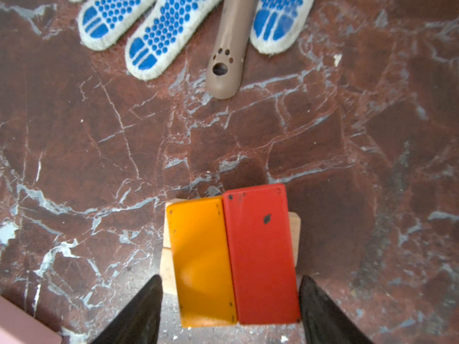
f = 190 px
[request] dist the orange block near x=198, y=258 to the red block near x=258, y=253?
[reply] 1.1 inches
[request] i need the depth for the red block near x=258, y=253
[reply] 3.5 inches
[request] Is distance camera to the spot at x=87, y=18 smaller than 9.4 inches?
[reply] yes
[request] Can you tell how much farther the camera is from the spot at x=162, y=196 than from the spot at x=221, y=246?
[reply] 1.3 inches
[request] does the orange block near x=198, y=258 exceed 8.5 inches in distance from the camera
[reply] no
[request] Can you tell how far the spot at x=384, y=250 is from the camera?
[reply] 4.3 inches
